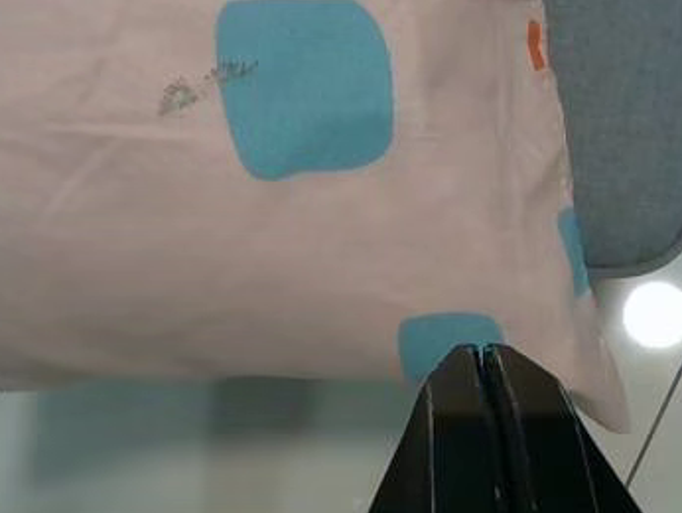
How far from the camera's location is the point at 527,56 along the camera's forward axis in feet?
0.773

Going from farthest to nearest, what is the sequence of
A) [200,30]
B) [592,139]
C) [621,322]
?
[621,322]
[592,139]
[200,30]

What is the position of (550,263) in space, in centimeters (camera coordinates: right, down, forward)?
(6.1, 0.2, 22.7)

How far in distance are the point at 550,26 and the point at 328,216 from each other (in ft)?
0.486

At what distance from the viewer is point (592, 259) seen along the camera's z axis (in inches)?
11.69

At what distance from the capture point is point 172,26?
208 millimetres

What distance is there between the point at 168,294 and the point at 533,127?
115 mm

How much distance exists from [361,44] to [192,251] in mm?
71

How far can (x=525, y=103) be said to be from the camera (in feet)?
0.759

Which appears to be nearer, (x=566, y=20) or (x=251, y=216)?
(x=251, y=216)

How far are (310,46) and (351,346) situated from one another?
0.274 feet

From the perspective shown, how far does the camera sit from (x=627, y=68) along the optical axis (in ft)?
0.976

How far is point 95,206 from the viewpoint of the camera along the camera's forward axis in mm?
217

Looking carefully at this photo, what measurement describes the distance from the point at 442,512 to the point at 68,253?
6.70 inches

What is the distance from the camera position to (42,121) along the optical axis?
0.215m

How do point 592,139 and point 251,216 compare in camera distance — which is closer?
point 251,216

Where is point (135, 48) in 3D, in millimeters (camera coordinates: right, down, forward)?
(-52, -53, 209)

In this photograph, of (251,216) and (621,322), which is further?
(621,322)

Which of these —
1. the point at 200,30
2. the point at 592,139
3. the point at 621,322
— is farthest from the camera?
the point at 621,322

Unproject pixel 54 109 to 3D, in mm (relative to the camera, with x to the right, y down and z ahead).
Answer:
(-74, -38, 214)

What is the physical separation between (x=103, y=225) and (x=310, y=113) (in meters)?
0.063

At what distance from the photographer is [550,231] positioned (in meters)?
0.229

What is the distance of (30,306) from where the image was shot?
233 millimetres
